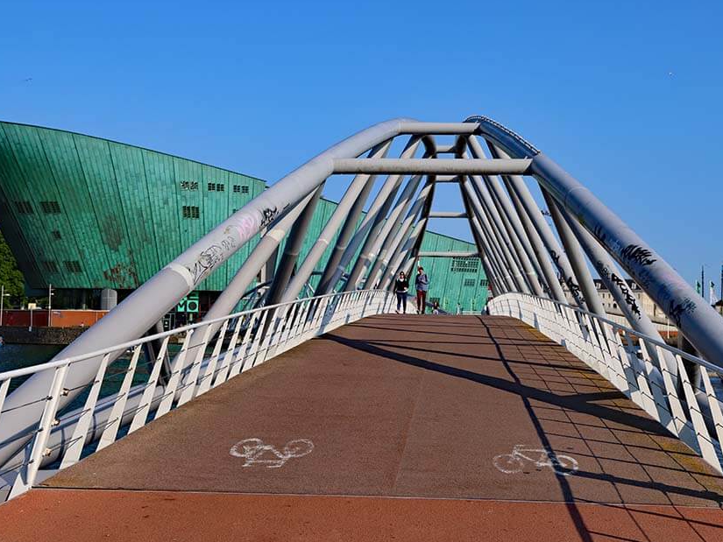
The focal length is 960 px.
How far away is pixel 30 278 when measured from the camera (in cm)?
7347

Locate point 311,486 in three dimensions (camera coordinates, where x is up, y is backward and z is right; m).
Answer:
(-1.74, -7.72, -0.40)

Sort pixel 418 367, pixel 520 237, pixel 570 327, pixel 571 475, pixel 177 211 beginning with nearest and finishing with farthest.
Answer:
pixel 571 475 → pixel 418 367 → pixel 570 327 → pixel 520 237 → pixel 177 211

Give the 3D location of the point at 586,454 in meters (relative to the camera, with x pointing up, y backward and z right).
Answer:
(-1.73, -9.06, 2.12)

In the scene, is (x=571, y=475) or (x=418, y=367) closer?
(x=571, y=475)

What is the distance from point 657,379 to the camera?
48.7 feet

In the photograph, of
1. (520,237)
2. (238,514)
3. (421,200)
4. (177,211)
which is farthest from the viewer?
(177,211)

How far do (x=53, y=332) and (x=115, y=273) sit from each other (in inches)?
263

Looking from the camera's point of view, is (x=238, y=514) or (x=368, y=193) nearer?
(x=238, y=514)

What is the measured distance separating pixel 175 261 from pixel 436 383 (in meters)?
4.14

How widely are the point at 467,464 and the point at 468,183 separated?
41.8 metres

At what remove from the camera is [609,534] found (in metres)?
6.43

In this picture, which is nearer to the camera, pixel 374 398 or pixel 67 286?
pixel 374 398

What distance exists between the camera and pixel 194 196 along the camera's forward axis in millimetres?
70538

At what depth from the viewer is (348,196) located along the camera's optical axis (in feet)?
88.4

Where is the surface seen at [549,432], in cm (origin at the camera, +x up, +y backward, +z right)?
(-171, -1012, 197)

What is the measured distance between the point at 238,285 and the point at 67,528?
10.5 meters

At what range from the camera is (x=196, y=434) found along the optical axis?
973cm

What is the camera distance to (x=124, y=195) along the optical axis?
6868 centimetres

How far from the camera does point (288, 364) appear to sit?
52.1 feet

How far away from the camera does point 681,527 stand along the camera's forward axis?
669 centimetres

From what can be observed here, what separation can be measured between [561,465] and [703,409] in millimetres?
6846

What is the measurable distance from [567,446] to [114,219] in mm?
63611
